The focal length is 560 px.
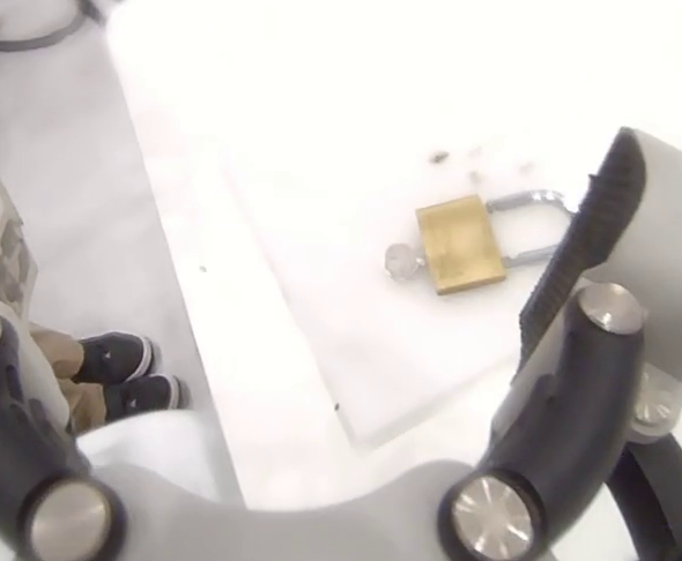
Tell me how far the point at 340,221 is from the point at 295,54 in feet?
0.474

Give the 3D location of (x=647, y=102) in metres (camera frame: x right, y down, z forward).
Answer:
(0.163, -0.092, 0.284)

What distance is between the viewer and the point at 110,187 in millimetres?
1207

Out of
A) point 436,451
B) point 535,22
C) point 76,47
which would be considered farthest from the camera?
point 76,47

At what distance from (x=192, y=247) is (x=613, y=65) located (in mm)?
269

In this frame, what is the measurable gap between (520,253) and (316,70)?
18.8 cm

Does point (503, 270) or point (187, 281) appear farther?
point (187, 281)

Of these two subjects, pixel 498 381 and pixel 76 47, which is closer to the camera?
pixel 498 381

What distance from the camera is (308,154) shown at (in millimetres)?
344

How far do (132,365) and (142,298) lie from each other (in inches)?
5.87

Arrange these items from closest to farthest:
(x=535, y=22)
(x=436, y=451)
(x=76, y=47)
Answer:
(x=436, y=451) < (x=535, y=22) < (x=76, y=47)

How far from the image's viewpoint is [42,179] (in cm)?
128.7

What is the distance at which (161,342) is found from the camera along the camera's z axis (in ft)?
3.411

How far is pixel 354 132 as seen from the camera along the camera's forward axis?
339mm

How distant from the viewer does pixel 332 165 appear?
335mm

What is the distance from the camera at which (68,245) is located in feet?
3.893

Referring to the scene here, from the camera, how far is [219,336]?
31.8 cm

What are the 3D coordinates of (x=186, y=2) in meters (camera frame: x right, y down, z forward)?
(-0.134, -0.241, 0.444)

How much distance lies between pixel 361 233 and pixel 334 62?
0.133 metres

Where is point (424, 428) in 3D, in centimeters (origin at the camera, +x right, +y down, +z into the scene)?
(3.8, 6.4, 27.0)

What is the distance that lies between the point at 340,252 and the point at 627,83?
0.181 metres

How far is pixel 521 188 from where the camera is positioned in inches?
11.48
